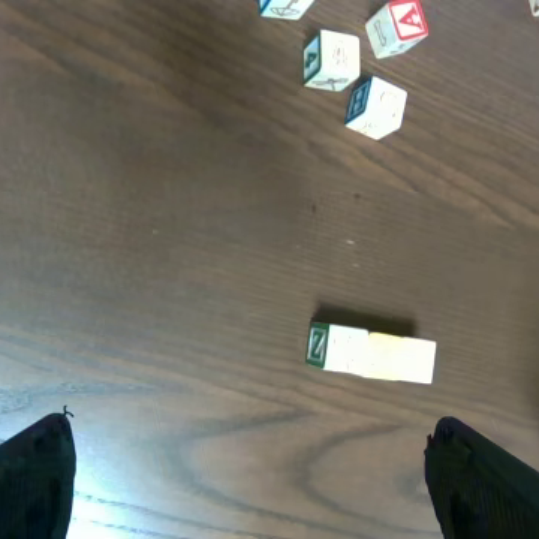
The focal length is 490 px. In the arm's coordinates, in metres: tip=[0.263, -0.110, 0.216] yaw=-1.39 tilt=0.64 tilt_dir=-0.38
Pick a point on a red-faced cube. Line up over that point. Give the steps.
Red-faced cube: at (396, 29)
Where the gripper would land: (118, 346)
Offset right in the picture ≈ 0.188 m
Offset up in the picture ≈ 0.230 m
Picture right, in the arm's axes = (cos(yaw), sin(yaw)) = (cos(-1.39), sin(-1.39)) = (0.180, -0.984)
Picture up, in the arm's axes = (-sin(yaw), cos(yaw)) = (0.984, 0.180)
Move = offset right × picture right + offset up × picture up = 0.188 × (0.180, -0.984) + 0.230 × (0.984, 0.180) = (0.260, -0.144) m
New position = tip + move = (0.263, -0.110) + (0.260, -0.144) = (0.523, -0.254) m
Length of the move = √(0.260² + (-0.144)²) = 0.297 m
Lined up already (within 0.02 m)? 0.297 ≥ 0.02, so no
